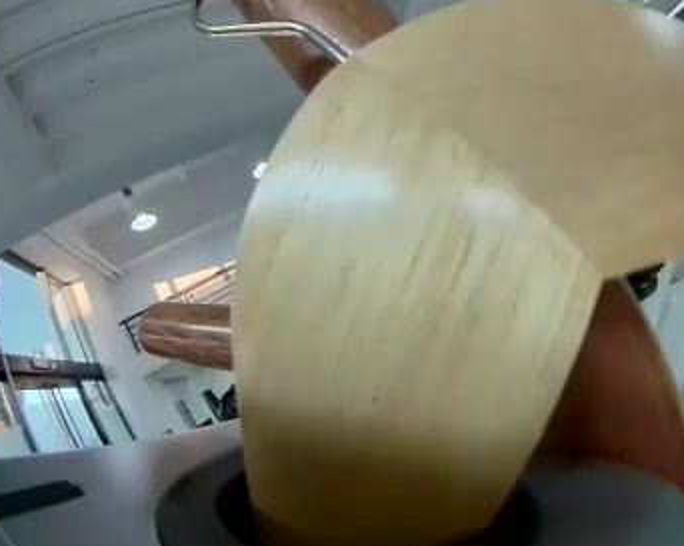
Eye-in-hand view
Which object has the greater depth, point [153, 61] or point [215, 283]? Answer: point [215, 283]
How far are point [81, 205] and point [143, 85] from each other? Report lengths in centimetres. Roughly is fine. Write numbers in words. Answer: sixty-three centimetres
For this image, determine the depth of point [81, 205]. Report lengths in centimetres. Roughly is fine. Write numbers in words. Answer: one hundred seventeen centimetres
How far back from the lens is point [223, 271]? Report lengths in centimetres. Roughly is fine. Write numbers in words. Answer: five hundred ninety-five centimetres
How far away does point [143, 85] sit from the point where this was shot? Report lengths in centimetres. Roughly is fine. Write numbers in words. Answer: one hundred eight centimetres
